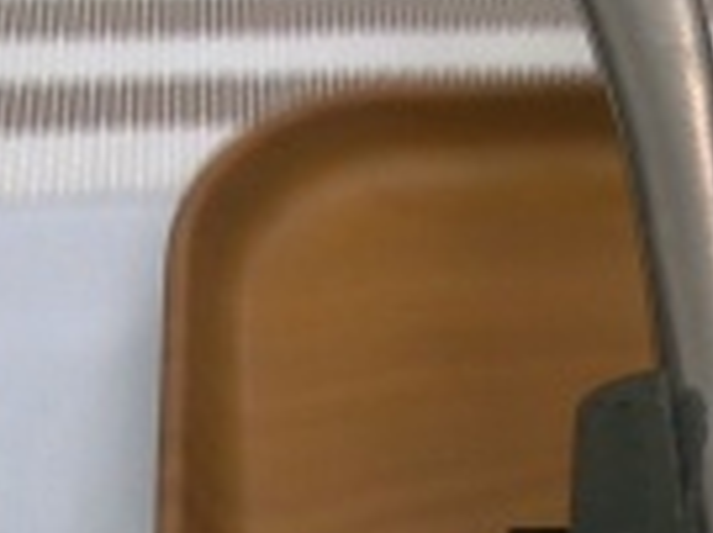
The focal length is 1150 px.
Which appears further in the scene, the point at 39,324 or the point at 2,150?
the point at 2,150

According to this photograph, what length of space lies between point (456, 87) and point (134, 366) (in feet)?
0.212

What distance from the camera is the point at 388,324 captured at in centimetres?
16.5

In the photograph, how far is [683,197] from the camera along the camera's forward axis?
11.5cm

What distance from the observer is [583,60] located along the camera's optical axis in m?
0.208

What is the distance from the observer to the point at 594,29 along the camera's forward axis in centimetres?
14.5

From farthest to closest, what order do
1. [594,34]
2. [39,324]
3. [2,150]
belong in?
1. [2,150]
2. [39,324]
3. [594,34]

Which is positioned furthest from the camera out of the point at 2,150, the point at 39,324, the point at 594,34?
the point at 2,150

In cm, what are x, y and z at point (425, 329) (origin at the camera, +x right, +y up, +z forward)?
(1.0, -0.9, 16.5)

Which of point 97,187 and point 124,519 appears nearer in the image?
point 124,519

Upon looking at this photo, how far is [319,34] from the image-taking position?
0.695 feet

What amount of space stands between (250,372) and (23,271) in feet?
0.130

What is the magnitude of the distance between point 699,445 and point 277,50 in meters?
0.134

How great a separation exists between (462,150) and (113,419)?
2.63 inches

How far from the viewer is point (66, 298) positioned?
0.574 feet

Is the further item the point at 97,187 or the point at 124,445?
the point at 97,187

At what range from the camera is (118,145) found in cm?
19.4

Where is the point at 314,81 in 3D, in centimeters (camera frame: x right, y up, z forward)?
(-0.6, 3.0, 20.4)

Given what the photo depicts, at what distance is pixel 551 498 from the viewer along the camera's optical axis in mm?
146

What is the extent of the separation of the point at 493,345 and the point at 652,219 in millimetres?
52

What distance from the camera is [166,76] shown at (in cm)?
20.5

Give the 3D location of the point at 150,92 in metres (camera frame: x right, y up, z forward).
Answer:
(-0.031, 0.027, 0.202)

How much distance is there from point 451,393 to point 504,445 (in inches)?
0.43
